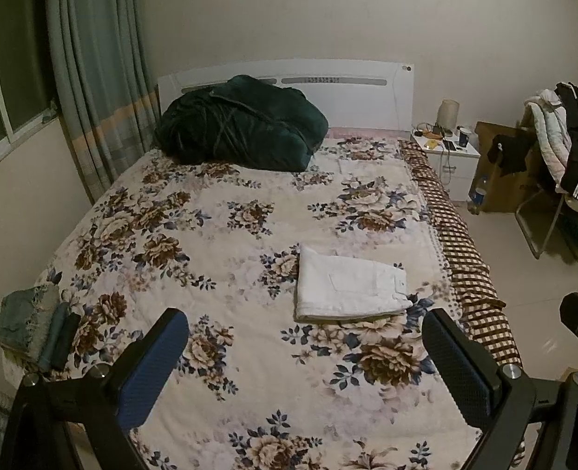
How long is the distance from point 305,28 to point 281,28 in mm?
141

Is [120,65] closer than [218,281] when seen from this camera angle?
No

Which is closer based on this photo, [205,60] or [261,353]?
[261,353]

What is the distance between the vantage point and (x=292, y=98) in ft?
4.59

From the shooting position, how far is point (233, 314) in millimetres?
705

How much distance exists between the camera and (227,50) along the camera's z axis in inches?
57.93

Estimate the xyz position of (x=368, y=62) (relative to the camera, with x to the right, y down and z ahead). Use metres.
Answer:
(0.465, -1.043, 1.450)

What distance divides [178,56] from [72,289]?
151.8 cm

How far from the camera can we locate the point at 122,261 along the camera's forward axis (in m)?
0.84

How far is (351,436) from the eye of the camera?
0.46m

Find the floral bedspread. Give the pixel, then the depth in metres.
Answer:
(227, 236), 0.931 metres

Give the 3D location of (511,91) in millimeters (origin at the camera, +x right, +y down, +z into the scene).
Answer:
(1570, -1030, 1378)

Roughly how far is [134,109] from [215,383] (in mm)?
1613

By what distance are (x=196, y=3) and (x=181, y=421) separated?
6.502 feet

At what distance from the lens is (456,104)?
1.49 m

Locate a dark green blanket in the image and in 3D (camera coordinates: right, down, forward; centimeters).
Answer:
[241,129], at (-22.6, -48.8, 125.7)

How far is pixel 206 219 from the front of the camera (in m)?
1.00

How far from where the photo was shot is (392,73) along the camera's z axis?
1468mm

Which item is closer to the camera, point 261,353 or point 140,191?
point 261,353
